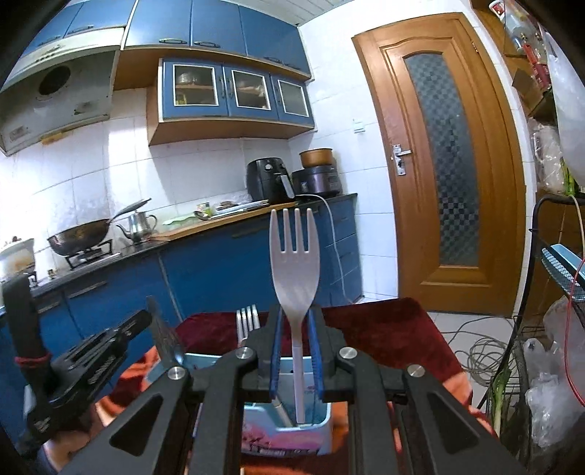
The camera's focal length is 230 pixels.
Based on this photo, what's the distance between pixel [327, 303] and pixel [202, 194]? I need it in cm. Roughly 99.6cm in a straight line.
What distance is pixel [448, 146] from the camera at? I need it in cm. 88.5cm, roughly.
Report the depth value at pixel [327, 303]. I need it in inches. Roughly 52.0in.
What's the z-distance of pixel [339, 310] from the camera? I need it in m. 0.456m.
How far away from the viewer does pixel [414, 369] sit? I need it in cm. 6.3cm.
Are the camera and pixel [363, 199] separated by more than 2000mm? nope
